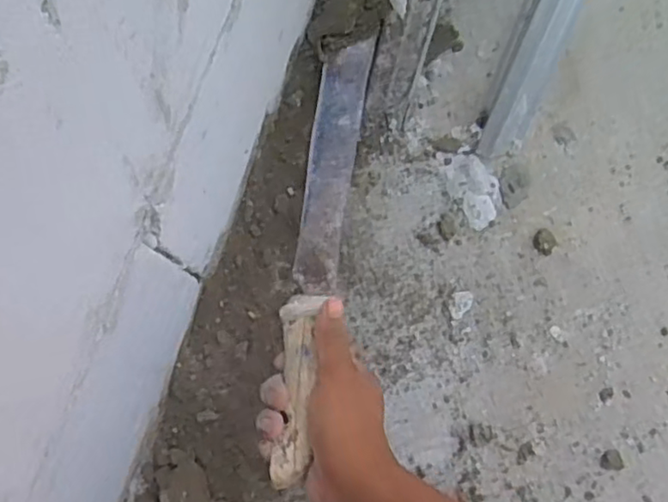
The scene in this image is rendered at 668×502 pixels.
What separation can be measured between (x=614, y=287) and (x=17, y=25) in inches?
20.20

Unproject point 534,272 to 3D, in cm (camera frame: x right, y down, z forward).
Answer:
(17.4, 1.9, 56.9)

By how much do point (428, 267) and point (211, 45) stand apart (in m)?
0.287

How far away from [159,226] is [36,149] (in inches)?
6.19

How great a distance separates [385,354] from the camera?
556mm

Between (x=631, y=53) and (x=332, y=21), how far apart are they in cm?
28.0

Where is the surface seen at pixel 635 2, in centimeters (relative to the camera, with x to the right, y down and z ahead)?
(28.3, -23.3, 61.5)

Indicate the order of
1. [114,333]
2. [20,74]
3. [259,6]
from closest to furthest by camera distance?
[20,74] < [114,333] < [259,6]

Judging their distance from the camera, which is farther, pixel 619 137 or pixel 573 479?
pixel 619 137

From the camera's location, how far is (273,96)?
1.817 feet

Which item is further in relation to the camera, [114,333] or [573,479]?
[573,479]

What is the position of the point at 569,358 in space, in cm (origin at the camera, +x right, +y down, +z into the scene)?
(20.0, 9.0, 55.5)

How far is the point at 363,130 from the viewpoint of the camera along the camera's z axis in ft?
1.919

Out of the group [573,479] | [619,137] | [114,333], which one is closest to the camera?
[114,333]

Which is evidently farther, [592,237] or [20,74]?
[592,237]

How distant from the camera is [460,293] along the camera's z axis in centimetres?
56.6

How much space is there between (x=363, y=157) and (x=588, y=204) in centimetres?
20.4

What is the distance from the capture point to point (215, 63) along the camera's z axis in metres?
0.376

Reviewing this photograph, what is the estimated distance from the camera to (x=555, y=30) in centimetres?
51.2

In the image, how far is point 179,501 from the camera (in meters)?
0.502

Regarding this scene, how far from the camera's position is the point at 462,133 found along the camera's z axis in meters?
0.592

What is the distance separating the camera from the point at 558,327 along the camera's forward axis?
56.0 cm

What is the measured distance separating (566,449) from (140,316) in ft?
1.196
